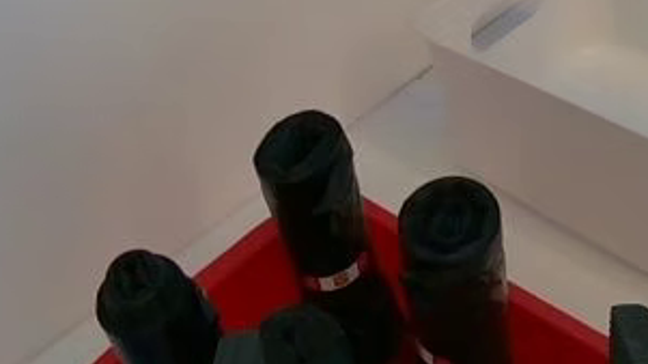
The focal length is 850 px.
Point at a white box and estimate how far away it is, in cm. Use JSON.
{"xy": [606, 59], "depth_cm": 65.7}
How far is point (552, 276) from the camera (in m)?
0.504
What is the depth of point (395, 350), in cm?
45.9
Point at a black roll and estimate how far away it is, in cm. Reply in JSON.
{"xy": [448, 218], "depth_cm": 33.7}
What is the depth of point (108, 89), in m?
0.475
